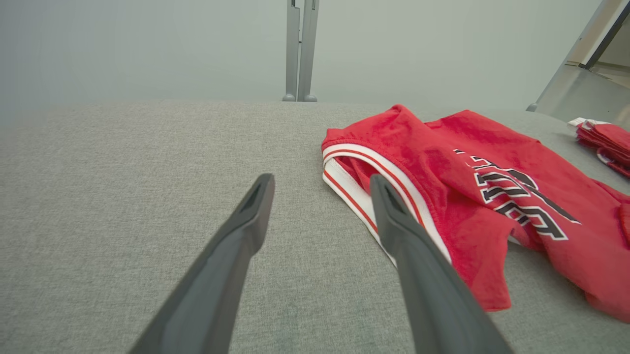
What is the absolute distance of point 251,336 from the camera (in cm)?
15.3

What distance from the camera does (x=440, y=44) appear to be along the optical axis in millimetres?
721

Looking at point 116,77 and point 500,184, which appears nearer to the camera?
point 500,184

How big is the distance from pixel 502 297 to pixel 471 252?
3.5 cm

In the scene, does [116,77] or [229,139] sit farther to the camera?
[116,77]

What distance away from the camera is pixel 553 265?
0.624 feet

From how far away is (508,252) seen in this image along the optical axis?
0.215 m

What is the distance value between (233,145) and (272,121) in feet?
0.262

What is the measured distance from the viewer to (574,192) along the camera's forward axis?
27.8cm

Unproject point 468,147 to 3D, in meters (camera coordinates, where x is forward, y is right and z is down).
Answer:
(0.329, 0.214, -0.030)

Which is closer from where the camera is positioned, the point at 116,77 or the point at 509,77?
the point at 116,77

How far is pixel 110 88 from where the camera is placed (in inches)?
24.68

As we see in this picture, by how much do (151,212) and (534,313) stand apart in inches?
12.91

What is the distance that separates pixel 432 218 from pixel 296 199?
0.124 metres

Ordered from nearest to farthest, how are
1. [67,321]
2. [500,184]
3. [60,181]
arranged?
[67,321] → [500,184] → [60,181]

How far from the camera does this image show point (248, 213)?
8.2cm

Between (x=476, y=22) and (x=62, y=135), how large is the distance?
98.2 centimetres

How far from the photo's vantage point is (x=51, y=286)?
0.157 meters

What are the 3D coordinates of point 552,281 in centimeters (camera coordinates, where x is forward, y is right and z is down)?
(20.0, 21.0, 10.0)

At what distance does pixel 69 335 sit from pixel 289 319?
14.0cm

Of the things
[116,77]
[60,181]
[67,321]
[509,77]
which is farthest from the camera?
[509,77]

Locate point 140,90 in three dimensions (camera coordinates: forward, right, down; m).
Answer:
(0.645, -0.476, -0.218)

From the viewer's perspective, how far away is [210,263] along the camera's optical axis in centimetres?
6.5
